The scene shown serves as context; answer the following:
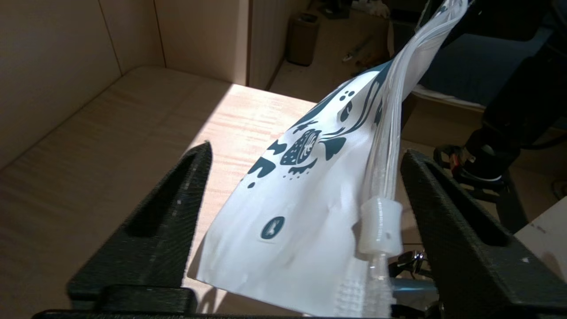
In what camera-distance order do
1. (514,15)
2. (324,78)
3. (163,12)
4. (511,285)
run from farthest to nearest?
1. (324,78)
2. (163,12)
3. (514,15)
4. (511,285)

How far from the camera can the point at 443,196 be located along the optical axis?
9.2cm

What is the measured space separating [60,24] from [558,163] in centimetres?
192.7

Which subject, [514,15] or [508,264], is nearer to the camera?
[508,264]

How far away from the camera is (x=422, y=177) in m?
0.103

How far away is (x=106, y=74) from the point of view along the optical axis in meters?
0.378

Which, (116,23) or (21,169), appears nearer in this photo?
(21,169)

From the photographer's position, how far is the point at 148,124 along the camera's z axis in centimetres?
34.4

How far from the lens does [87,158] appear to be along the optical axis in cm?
29.7

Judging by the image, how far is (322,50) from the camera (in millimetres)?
2100

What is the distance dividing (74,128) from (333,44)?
7.032 ft

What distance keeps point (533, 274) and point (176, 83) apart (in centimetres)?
42.4

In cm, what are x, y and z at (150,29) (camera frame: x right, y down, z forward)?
(-18.1, -18.4, 39.2)

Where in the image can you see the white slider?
(380, 226)

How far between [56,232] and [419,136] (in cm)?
151.9

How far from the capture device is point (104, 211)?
25.7cm

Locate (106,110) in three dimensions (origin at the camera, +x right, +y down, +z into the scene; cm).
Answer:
(-21.7, -6.5, 35.2)

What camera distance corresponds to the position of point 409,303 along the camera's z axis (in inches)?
28.46
